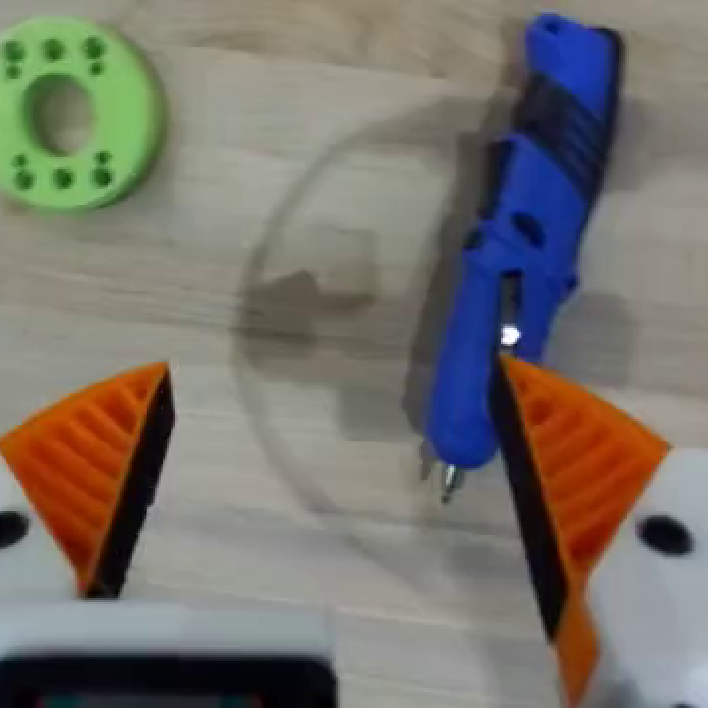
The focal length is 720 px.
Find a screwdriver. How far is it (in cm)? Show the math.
Location: (537, 197)
Edge pixels: (471, 232), (576, 259)
Size in the image = √((576 − 471)² + (259 − 232)²) = 108 px
Physical size ≈ 4.7 cm
Depth = focal length × physical size / size in the image = 720 × 4.7 / 108 = 31.3 cm
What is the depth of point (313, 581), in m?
0.395
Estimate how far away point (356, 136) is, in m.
0.347
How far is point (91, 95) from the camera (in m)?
0.334
